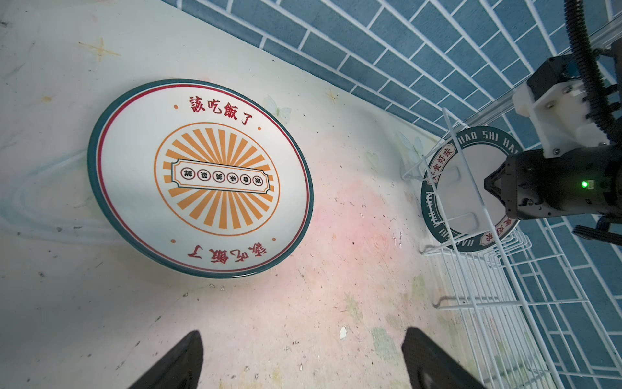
The round lettered plate at pixel 453,198 lies at roughly 0.371 m from the camera.
The sunburst plate at pixel 201,178 is at a depth of 0.223 m.
Looking at the spot at pixel 251,44 and the spot at pixel 191,166, the one further back is the spot at pixel 251,44.
Straight-line distance, the round lettered plate at pixel 453,198 to the sunburst plate at pixel 201,178: 0.390 m.
Judging by eye, the spot at pixel 377,241 is 0.328 m from the camera.
In camera coordinates, the spot at pixel 227,340 has a depth of 0.183 m.
